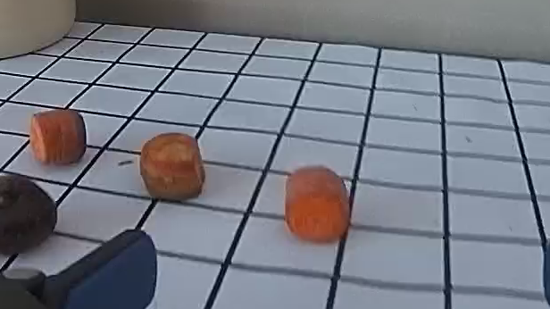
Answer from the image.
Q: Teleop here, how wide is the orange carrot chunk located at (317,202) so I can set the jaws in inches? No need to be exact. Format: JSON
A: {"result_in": 1}
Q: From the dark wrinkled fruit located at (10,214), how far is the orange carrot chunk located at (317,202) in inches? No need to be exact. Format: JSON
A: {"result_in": 5}
